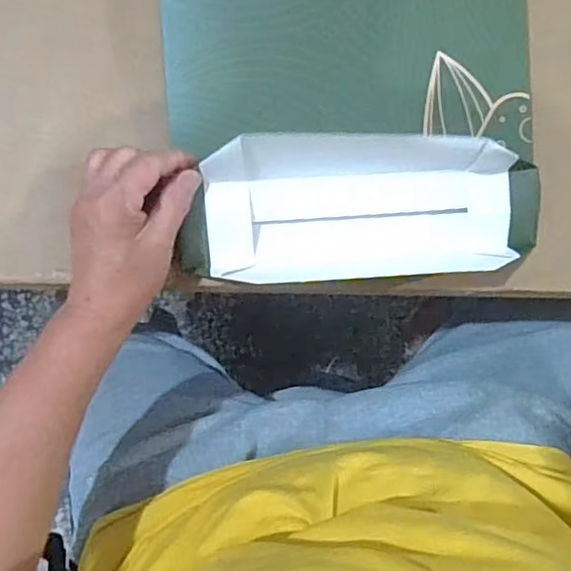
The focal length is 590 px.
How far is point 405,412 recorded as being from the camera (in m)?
0.485

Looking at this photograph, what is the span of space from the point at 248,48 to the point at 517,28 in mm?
198

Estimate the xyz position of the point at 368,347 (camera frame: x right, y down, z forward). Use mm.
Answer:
(154, 114, 1087)

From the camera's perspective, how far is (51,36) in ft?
1.457

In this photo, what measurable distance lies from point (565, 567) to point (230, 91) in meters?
0.349

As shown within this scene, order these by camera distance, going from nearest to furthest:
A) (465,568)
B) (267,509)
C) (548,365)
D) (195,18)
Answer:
(465,568)
(267,509)
(195,18)
(548,365)

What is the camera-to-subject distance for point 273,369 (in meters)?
1.121

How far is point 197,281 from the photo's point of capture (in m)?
0.432

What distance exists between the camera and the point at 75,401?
366 mm

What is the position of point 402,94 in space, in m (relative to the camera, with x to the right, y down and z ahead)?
(0.087, -0.141, 0.424)

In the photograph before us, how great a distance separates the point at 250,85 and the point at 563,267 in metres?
0.274

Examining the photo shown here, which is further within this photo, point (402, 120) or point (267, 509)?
point (402, 120)

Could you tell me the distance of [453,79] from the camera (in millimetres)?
421

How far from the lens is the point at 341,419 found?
484 millimetres

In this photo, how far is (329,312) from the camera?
3.612ft

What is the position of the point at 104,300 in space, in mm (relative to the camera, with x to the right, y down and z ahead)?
(-114, 9, 374)

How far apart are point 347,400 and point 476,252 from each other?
165 mm

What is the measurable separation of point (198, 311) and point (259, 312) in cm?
11.2

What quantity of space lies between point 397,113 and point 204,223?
163 millimetres

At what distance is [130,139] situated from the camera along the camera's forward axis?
0.441m

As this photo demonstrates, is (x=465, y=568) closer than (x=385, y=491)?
Yes

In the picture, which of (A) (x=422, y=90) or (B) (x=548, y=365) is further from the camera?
(B) (x=548, y=365)

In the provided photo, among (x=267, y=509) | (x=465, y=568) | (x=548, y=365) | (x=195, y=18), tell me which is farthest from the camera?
(x=548, y=365)
